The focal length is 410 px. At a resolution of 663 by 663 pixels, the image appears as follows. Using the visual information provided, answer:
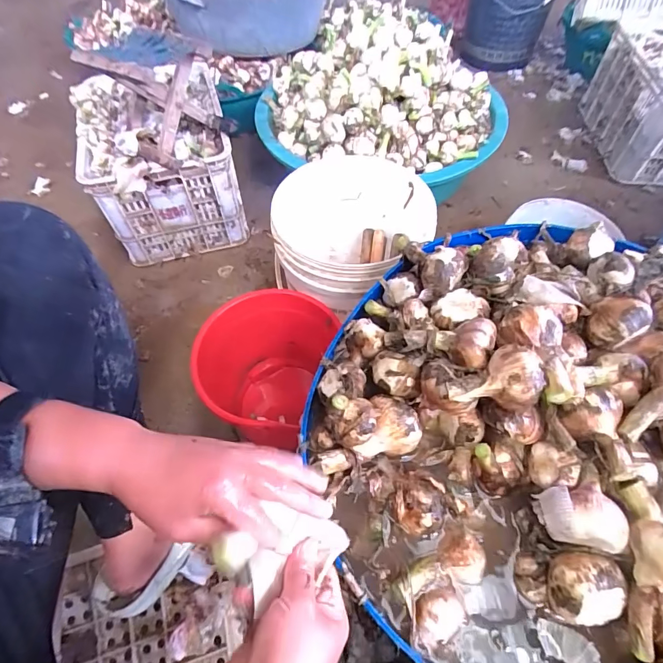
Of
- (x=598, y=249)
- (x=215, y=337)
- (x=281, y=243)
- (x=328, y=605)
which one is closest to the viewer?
(x=328, y=605)

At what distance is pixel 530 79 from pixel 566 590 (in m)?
1.949

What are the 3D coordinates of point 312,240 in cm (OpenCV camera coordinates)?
(-4.8, -23.4, 104.0)

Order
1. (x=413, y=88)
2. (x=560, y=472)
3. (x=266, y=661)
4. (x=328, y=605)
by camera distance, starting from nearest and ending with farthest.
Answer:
(x=266, y=661) < (x=328, y=605) < (x=560, y=472) < (x=413, y=88)

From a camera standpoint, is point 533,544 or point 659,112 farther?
point 659,112

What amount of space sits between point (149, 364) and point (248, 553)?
0.868 meters

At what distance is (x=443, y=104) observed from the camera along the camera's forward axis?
3.650 ft

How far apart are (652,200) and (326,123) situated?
42.45 inches

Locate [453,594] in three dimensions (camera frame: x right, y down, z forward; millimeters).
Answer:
(113, 245, 378)

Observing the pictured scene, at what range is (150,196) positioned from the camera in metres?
1.060

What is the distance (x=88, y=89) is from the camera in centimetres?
122.1

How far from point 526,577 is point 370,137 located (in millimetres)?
1008

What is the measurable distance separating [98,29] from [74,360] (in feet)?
7.012

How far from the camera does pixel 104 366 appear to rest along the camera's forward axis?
392 mm

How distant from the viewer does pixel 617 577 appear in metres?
0.337

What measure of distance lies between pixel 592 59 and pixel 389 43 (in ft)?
2.991

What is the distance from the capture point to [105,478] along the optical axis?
27.7 cm

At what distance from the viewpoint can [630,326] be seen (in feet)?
1.402

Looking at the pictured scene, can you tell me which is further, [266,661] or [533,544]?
[533,544]

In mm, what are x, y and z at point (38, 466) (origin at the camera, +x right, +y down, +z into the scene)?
(-196, 90, 271)

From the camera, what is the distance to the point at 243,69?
59.87 inches

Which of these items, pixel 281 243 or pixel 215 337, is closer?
pixel 281 243

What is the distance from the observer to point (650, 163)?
1.254 meters
